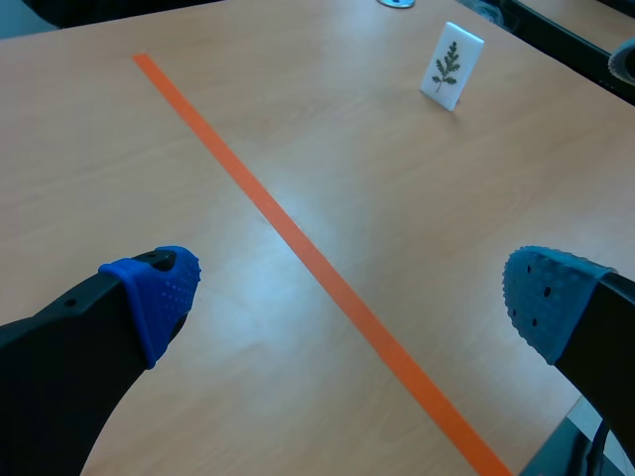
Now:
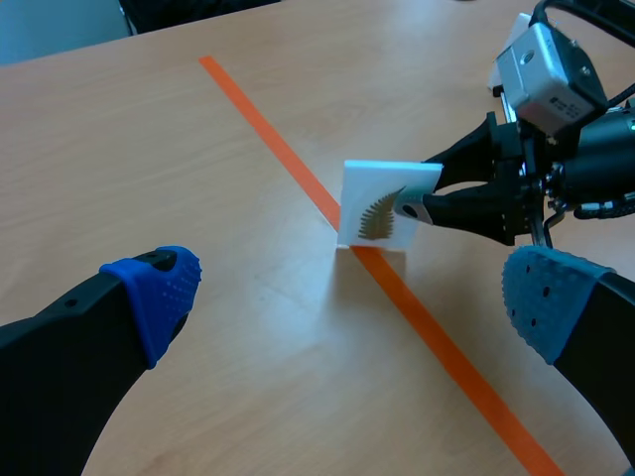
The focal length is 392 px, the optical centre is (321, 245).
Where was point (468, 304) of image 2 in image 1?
[404, 298]
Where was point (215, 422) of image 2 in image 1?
[153, 428]
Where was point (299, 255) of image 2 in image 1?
[238, 255]
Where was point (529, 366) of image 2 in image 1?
[460, 353]
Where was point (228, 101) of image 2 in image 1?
[165, 100]
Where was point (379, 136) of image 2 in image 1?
[318, 136]
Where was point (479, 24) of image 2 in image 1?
[414, 30]
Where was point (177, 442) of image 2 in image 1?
[111, 452]
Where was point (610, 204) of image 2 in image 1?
moved
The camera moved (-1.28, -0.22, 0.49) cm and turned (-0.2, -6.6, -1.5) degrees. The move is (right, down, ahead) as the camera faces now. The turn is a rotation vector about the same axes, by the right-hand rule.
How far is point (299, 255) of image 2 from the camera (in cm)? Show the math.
In image 1: (238, 255)
Lens distortion: small
With the camera's turn undone = (238, 255) rotated by (0.2, 6.6, 1.5) degrees = (284, 252)
Disparity in x = 284 - 299 = -15 px
Pixels from centre = 284 - 321 = -37 px
Depth = (focal length * move right - pixels from centre * move ahead) / disparity = (392 * (-1.28) - (-37) * 0.49) / (-15) = (-501.76 - (-18.13)) / (-15) = -483.63 / (-15) = 32.2 cm
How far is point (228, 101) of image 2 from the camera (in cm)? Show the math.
In image 1: (165, 100)
Lens distortion: small
With the camera's turn undone = (165, 100) rotated by (0.2, 6.6, 1.5) degrees = (219, 101)
Disparity in x = 219 - 228 = -9 px, too small to triangulate
Depth ≈ 42.8 cm
